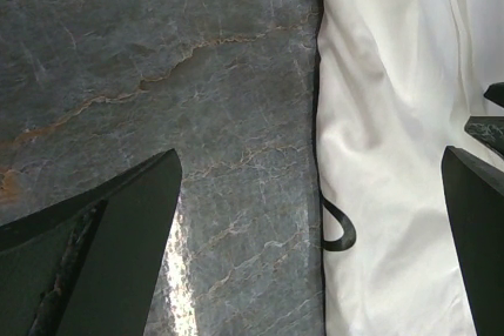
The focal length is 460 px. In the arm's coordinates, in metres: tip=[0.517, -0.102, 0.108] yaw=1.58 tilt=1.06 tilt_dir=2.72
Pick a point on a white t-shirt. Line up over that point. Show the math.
White t-shirt: pixel (447, 4)
Spot straight below the gripper: (196, 146)
Offset right in the picture ≈ 0.175 m
Offset up in the picture ≈ 0.092 m
Picture right, in the arm's axes = (cos(yaw), sin(yaw)) = (cos(1.58), sin(1.58)) = (-0.009, 1.000)
Picture up, in the arm's axes = (-sin(yaw), cos(yaw)) = (-1.000, -0.009)
Move = offset right × picture right + offset up × picture up = 0.175 × (-0.009, 1.000) + 0.092 × (-1.000, -0.009) = (-0.094, 0.174) m
New position = tip + move = (0.517, -0.102) + (-0.094, 0.174) = (0.423, 0.072) m
Length of the move = √((-0.094)² + 0.174²) = 0.198 m
Lined up to begin with (within 0.02 m)? 0.198 ≥ 0.02, so no
